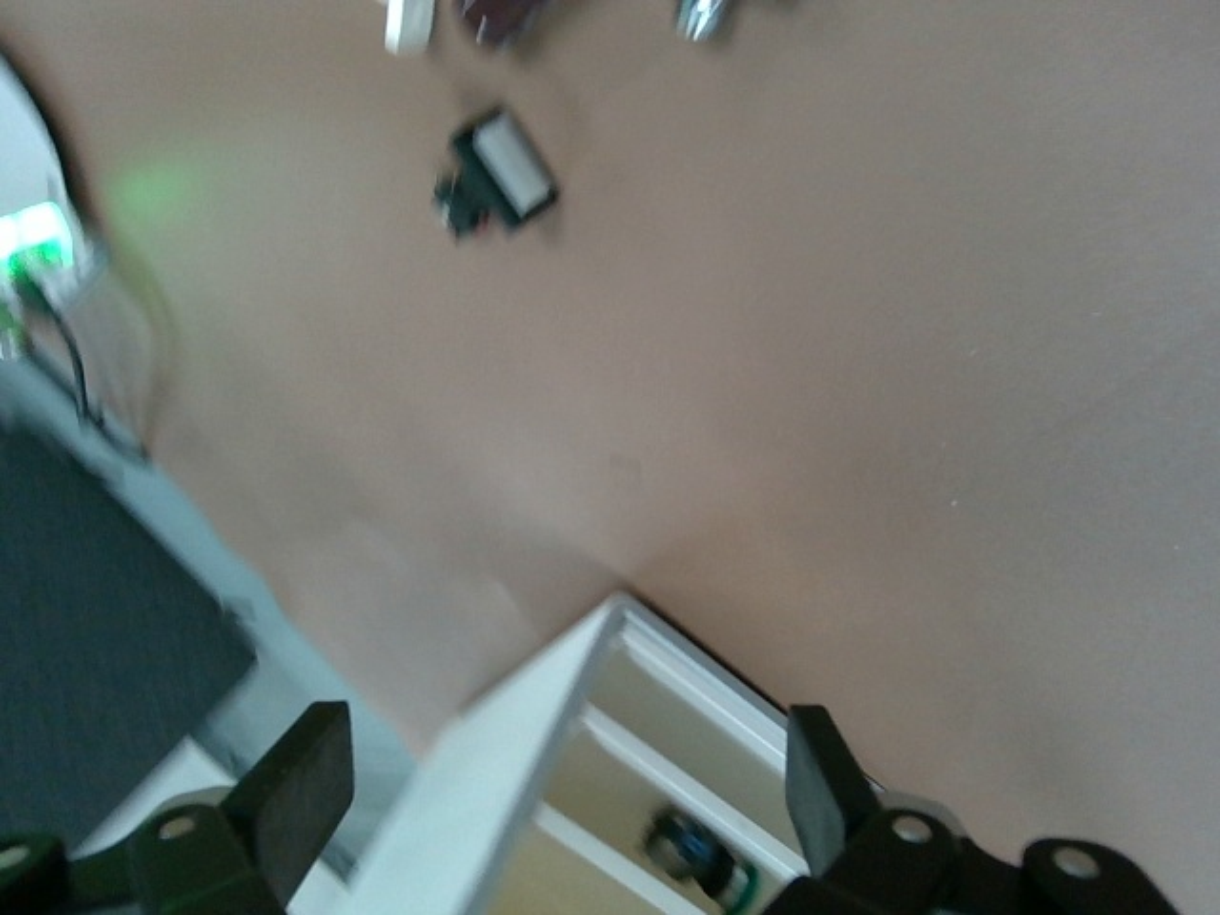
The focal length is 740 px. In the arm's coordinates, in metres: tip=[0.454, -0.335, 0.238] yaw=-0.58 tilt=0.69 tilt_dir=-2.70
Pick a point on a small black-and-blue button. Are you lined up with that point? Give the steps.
Small black-and-blue button: pixel (696, 858)
Where the gripper would land if it went straight down: (799, 296)
Offset right in the picture ≈ 0.000 m
Offset up in the picture ≈ -0.356 m
Picture right, in the arm's axes = (cos(yaw), sin(yaw)) = (cos(-0.58), sin(-0.58)) = (0.836, -0.548)
Picture up, in the arm's axes = (-sin(yaw), cos(yaw)) = (0.548, 0.836)
Move = offset right * picture right + offset up * picture up = 0.000 * (0.836, -0.548) + (-0.356) * (0.548, 0.836) = (-0.195, -0.298) m
Target = tip + move = (0.454, -0.335) + (-0.195, -0.298) = (0.259, -0.633) m
Length of the move = sqrt((-0.195)^2 + (-0.298)^2) = 0.356 m
Lined up (within 0.02 m)? 0.356 >= 0.02, so no
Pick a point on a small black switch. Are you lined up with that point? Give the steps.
Small black switch: pixel (500, 176)
Where the gripper would land if it went straight down: (799, 296)
Offset right in the picture ≈ -0.136 m
Offset up in the picture ≈ 0.049 m
Picture right, in the arm's axes = (cos(yaw), sin(yaw)) = (cos(-0.58), sin(-0.58)) = (0.836, -0.548)
Picture up, in the arm's axes = (-sin(yaw), cos(yaw)) = (0.548, 0.836)
Move = offset right * picture right + offset up * picture up = -0.136 * (0.836, -0.548) + 0.049 * (0.548, 0.836) = (-0.087, 0.115) m
Target = tip + move = (0.454, -0.335) + (-0.087, 0.115) = (0.367, -0.220) m
Length of the move = sqrt((-0.087)^2 + 0.115^2) = 0.144 m
Lined up (within 0.02 m)? 0.144 >= 0.02, so no
